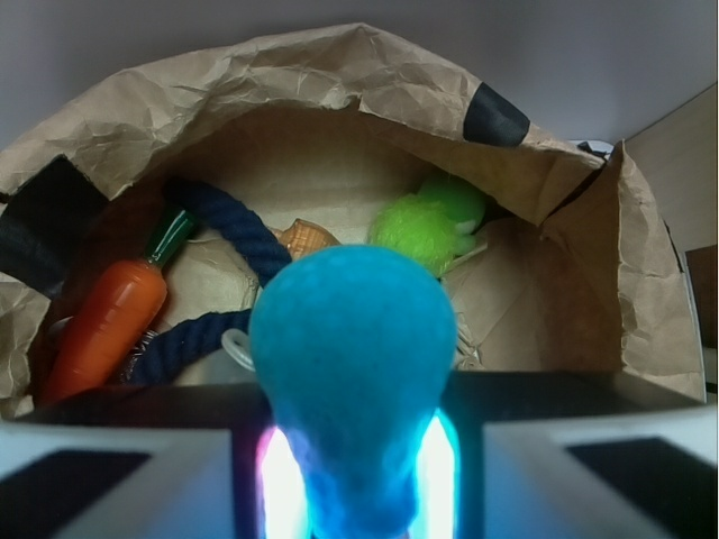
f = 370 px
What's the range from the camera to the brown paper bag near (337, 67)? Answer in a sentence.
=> It's roughly 12.9 centimetres from the lens.
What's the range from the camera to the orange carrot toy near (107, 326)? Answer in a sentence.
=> It's roughly 15.9 centimetres from the lens.
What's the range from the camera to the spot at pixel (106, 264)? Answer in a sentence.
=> It's roughly 18.1 centimetres from the lens.
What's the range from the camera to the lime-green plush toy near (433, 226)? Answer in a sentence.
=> It's roughly 18.3 centimetres from the lens.
